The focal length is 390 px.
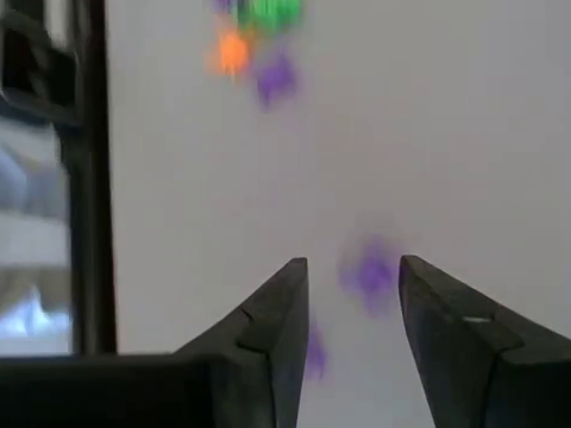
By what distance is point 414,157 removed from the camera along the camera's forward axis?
6.77 inches

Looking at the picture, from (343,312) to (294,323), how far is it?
10.4 cm

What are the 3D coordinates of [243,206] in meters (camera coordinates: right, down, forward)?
(-0.021, -0.004, 0.202)

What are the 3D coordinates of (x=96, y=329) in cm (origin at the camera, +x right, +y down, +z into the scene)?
(-10.6, 6.5, 22.4)

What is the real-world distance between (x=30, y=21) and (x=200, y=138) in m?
0.100

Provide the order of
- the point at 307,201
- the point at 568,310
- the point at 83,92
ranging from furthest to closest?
1. the point at 83,92
2. the point at 307,201
3. the point at 568,310

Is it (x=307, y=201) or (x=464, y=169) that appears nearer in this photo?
(x=464, y=169)

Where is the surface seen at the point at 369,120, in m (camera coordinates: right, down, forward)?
(0.040, -0.045, 0.182)

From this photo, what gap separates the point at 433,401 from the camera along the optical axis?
3.16 inches

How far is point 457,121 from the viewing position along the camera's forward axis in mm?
167

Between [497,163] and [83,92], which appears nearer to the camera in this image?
[497,163]

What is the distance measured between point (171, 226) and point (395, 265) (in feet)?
0.402

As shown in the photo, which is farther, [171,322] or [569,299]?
[171,322]

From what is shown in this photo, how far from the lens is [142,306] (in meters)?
0.219

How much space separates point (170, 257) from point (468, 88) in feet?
0.564

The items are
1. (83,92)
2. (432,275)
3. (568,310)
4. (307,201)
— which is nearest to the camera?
(432,275)

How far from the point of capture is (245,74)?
209 mm

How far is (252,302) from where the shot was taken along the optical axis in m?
0.075

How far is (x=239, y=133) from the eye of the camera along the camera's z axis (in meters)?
0.207

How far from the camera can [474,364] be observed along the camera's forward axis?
63 millimetres

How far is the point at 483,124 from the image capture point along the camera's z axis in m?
0.162

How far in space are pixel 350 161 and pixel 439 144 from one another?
0.041 metres

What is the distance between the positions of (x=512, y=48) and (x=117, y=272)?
0.764 feet
